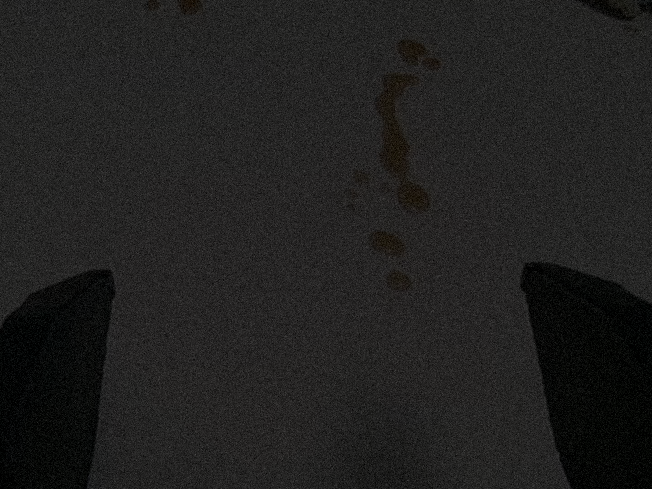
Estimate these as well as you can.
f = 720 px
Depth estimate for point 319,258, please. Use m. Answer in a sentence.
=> Relative to the camera, point 319,258 sits at a depth of 0.223 metres.
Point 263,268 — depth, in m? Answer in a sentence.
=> The distance between the lens and point 263,268 is 0.216 metres.
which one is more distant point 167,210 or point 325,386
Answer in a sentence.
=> Of the two, point 167,210 and point 325,386, the farther is point 167,210.
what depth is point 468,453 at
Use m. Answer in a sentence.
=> From the viewpoint of this photo, point 468,453 is 0.185 metres away.
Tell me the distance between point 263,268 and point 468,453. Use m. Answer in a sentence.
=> Point 468,453 lies at a distance from point 263,268 of about 0.078 metres.
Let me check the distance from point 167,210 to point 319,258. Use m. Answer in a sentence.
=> Point 167,210 and point 319,258 sit about 0.050 metres from each other.
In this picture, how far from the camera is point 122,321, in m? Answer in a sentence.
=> Point 122,321 appears at a camera distance of 0.193 metres.
